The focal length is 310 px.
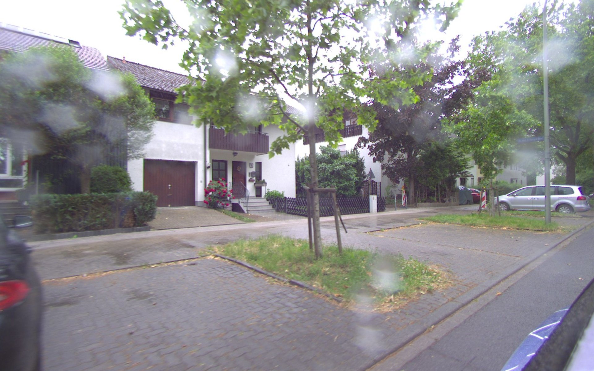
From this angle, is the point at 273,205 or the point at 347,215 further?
the point at 273,205

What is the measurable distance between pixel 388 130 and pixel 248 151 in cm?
1064

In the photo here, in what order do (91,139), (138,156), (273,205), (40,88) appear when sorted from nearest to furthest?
(40,88)
(91,139)
(138,156)
(273,205)

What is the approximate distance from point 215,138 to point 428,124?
1348 centimetres

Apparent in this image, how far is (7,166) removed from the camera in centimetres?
1232

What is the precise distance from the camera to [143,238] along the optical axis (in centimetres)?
839

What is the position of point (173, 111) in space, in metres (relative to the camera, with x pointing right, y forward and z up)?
(-5.64, 14.43, 3.17)

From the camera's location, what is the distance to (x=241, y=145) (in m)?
16.5

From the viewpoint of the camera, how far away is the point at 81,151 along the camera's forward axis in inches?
393

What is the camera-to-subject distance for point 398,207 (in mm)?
21687

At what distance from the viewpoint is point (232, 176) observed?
58.2ft

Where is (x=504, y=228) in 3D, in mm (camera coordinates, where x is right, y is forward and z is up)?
(7726, 11238, -1631)

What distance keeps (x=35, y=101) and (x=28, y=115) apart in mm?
784

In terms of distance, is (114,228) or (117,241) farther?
(114,228)

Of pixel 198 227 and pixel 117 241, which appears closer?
pixel 117 241

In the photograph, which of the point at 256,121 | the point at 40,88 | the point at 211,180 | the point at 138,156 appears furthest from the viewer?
the point at 211,180

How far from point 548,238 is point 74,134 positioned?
1385 cm

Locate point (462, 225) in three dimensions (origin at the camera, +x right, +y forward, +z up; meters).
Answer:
(6.65, 12.03, -1.64)

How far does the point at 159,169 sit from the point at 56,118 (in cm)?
569

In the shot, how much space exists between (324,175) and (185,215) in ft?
25.6

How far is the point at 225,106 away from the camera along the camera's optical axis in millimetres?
5779

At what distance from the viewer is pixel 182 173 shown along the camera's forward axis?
14.9 m

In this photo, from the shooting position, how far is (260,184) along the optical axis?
18.0 meters
